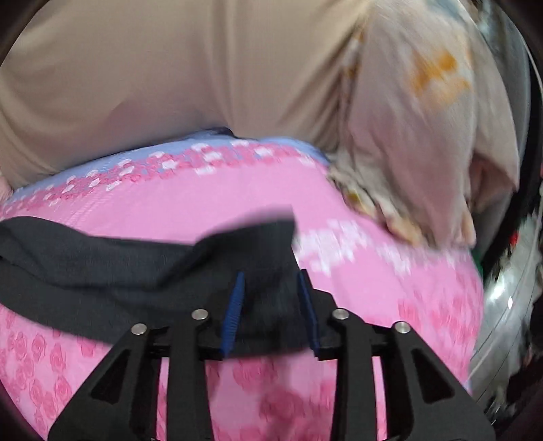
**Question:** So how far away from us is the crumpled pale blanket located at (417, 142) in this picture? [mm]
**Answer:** 240 millimetres

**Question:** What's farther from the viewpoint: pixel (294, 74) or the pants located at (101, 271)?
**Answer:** Pixel (294, 74)

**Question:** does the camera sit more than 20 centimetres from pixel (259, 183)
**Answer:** Yes

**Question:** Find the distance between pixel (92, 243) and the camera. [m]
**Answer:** 0.199 metres

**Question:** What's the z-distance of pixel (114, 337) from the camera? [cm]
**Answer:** 12.2 centimetres

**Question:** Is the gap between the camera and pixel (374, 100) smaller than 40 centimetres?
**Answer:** Yes

